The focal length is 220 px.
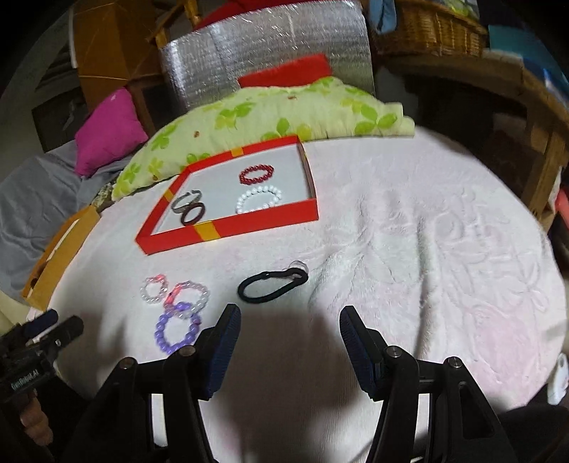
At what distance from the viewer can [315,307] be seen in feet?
0.589

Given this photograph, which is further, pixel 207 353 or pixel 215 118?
pixel 215 118

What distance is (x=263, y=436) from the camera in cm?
11.8

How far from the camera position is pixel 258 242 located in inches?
9.78

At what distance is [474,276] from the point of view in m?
0.162

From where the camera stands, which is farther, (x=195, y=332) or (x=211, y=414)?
(x=195, y=332)

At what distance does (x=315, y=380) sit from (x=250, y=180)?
30.0 cm

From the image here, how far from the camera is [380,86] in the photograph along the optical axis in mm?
727

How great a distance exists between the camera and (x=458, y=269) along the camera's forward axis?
0.172m

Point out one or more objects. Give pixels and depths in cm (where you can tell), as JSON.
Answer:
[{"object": "purple bead bracelet", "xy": [176, 329]}, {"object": "black hair tie", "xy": [271, 285]}, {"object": "pink-white bead bracelet", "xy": [153, 289]}, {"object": "red tray", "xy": [248, 224], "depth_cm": 25.4}]

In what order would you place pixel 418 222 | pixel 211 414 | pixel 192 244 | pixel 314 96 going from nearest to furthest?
1. pixel 211 414
2. pixel 418 222
3. pixel 192 244
4. pixel 314 96

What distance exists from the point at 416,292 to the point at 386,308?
3.4cm

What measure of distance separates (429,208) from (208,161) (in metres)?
0.447

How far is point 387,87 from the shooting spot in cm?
72.6

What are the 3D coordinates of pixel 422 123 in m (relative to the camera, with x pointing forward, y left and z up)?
(0.804, -0.673, 0.639)

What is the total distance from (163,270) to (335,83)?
0.776 metres

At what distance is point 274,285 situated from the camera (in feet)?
0.665

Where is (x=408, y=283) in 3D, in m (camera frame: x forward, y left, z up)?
(0.175, -0.108, -0.029)
